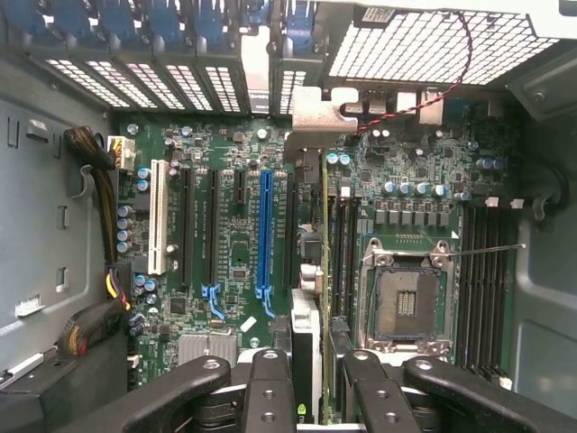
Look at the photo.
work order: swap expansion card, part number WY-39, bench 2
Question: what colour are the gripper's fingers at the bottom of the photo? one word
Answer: black

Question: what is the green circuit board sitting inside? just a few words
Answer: an open metal computer case

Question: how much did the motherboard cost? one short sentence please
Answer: i can't tell what it cost from a photo.

Question: How much distance separates the camera from the bare processor socket at pixel (403, 302)?
Answer: About 285 millimeters.

Question: Is point (488, 41) more than 400 millimeters from where the picture was taken?
Answer: No.

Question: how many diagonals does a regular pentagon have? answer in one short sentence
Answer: a regular pentagon has five diagonals.

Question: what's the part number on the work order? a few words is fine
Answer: part number WY-39

